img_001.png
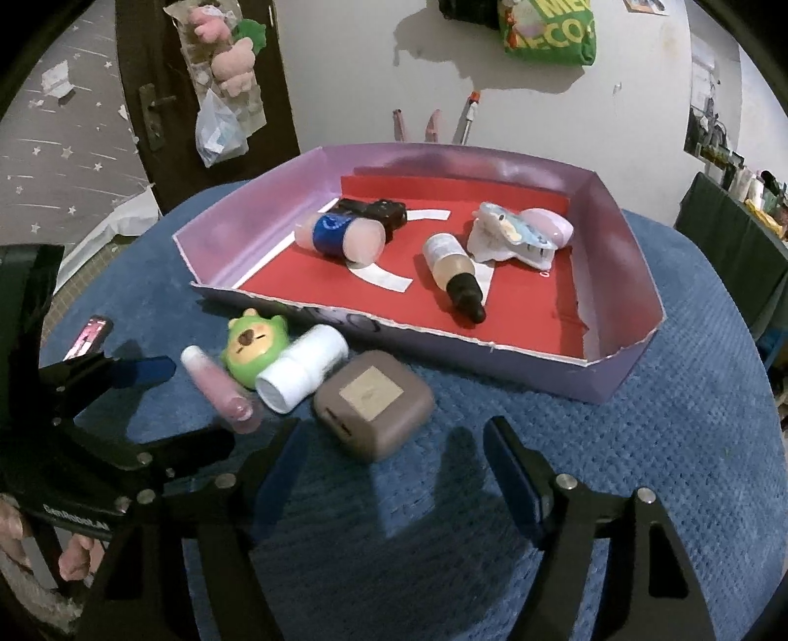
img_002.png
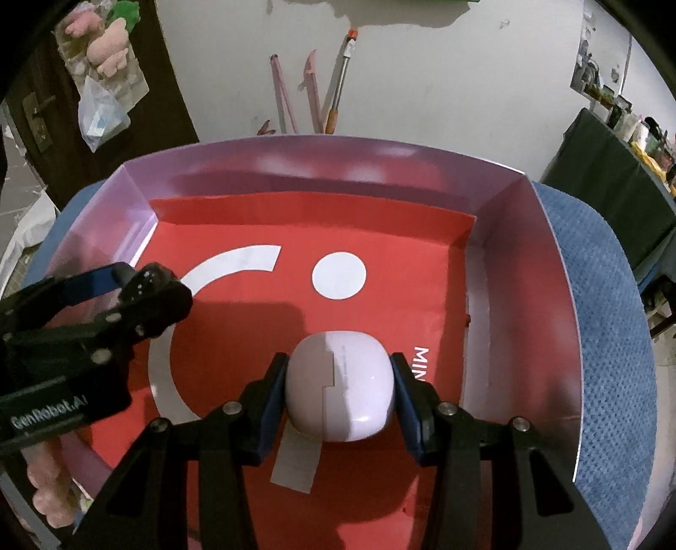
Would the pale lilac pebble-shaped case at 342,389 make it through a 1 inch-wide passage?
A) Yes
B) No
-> B
